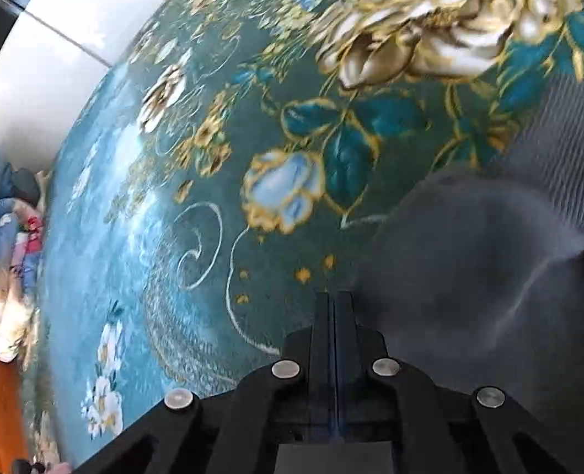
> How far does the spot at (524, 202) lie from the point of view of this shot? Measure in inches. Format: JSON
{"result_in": 3.7}
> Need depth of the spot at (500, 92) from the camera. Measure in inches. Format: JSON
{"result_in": 6.0}
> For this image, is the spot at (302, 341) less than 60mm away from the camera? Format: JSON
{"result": false}
